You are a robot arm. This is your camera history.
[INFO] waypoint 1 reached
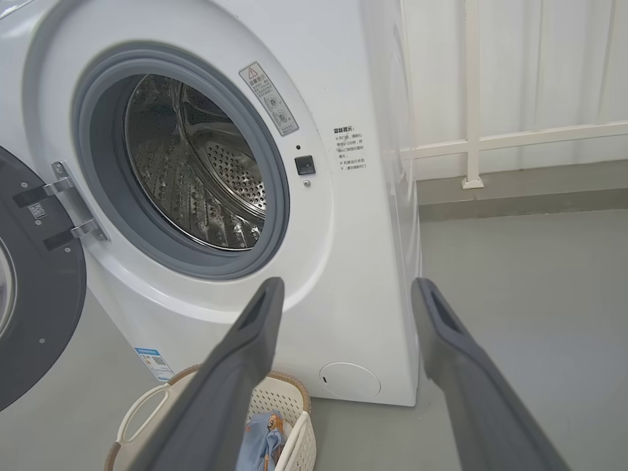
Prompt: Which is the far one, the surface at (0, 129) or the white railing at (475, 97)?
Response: The white railing at (475, 97)

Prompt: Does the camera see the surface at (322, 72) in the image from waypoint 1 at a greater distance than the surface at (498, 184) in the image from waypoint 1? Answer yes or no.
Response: No

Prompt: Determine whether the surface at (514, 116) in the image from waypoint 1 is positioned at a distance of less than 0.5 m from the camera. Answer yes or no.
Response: No

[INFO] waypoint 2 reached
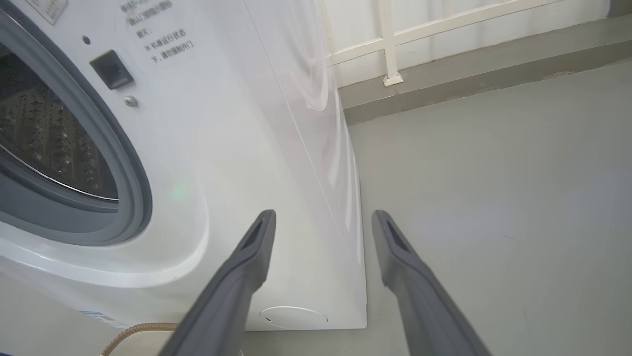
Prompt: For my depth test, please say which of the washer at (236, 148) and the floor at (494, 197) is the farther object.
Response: The floor

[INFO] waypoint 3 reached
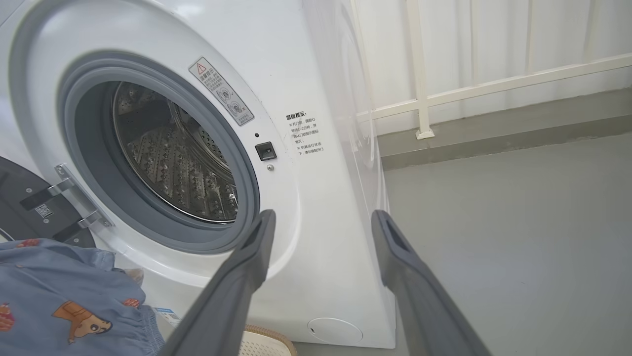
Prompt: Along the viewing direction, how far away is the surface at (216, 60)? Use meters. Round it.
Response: 0.24 m

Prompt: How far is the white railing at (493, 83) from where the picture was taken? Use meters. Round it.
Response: 0.85 m

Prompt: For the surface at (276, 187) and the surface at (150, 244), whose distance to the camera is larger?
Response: The surface at (150, 244)

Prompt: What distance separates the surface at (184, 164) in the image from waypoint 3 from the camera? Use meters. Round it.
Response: 0.65 m

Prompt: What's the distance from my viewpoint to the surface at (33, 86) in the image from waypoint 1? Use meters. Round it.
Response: 0.44 m

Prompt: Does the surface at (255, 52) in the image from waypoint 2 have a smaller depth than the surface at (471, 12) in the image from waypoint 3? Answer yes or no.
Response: Yes

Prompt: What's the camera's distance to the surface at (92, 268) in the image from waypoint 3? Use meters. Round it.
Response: 0.26 m

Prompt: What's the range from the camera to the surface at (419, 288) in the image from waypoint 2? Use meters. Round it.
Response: 0.07 m

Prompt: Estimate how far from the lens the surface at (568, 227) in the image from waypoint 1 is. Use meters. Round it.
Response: 0.86 m

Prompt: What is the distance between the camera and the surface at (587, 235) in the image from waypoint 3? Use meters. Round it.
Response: 0.52 m

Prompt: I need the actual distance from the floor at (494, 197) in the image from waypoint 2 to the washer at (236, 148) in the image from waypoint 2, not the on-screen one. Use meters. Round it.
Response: 0.55 m

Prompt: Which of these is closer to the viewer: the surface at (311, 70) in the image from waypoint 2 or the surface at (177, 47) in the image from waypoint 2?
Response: The surface at (177, 47) in the image from waypoint 2

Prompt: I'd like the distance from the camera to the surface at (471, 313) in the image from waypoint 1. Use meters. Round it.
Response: 0.69 m

